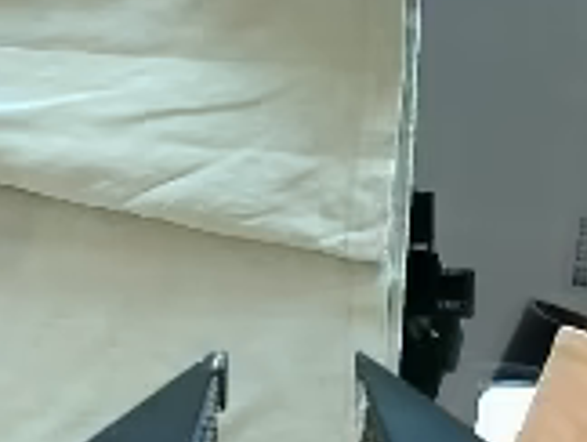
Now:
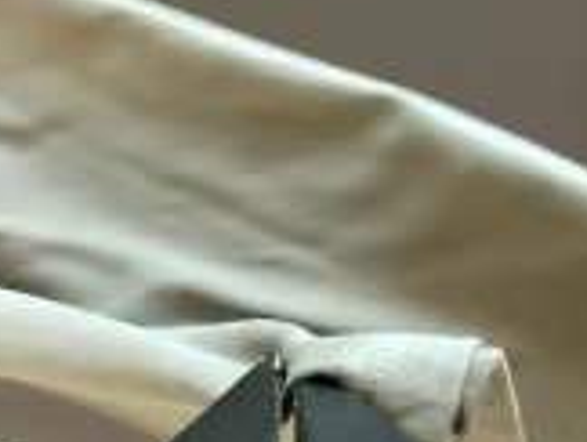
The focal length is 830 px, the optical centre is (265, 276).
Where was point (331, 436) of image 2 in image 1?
on the gripper
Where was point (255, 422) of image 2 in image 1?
on the gripper
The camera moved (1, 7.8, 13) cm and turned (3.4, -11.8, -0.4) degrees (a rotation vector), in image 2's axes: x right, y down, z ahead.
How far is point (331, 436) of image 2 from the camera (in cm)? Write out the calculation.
Same point in image 1: it moves with the camera, so can't triangulate
Depth by eye ~ 12.6 cm
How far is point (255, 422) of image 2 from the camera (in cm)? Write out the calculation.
Same point in image 1: it moves with the camera, so can't triangulate
Depth by eye ~ 13.0 cm
